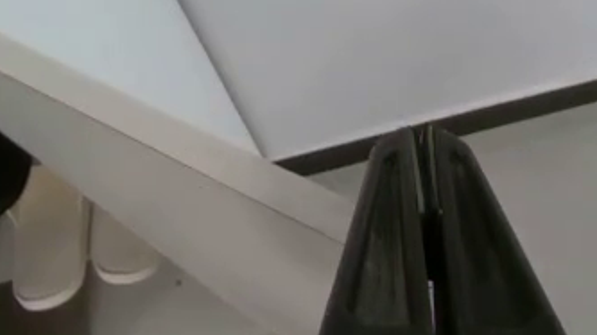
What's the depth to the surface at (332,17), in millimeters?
About 541 millimeters.
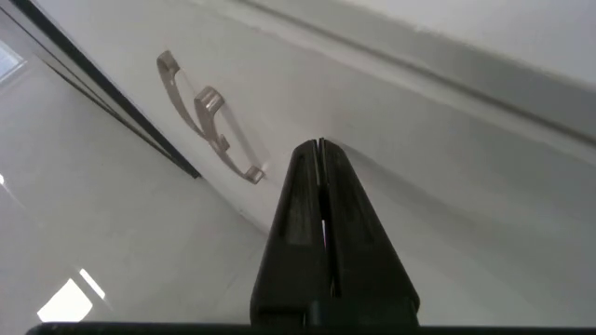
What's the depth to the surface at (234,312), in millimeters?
About 753 millimeters.
